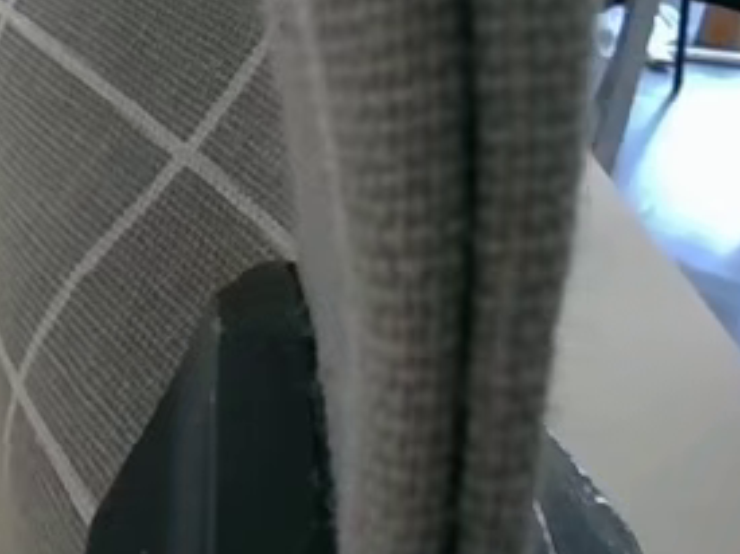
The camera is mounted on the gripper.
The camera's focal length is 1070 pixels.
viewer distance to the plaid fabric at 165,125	4.1 in
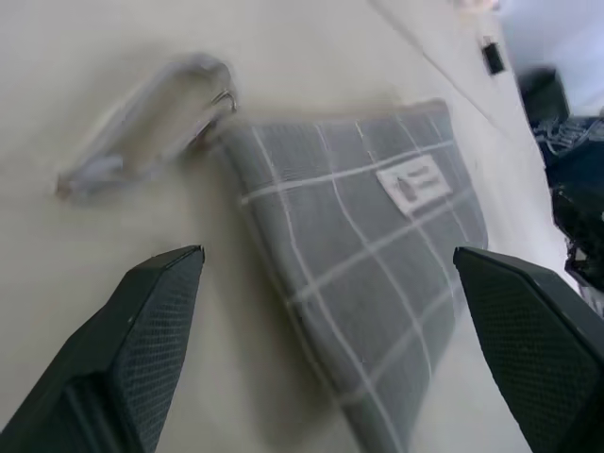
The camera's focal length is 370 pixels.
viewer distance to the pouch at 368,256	5.7 in
